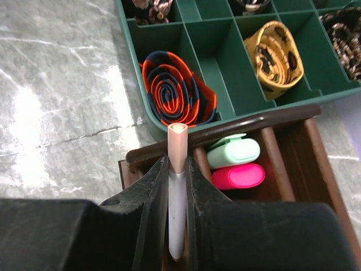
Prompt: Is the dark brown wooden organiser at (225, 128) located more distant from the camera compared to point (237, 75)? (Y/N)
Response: N.

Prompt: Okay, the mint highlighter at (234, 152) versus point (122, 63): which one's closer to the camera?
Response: The mint highlighter at (234, 152).

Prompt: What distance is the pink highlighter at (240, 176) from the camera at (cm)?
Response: 14 centimeters.

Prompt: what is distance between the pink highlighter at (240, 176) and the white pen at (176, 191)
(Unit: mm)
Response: 44 millimeters.

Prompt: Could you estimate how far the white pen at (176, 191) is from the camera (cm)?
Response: 15 centimeters.

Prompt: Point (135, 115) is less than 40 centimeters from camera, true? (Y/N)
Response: Y.

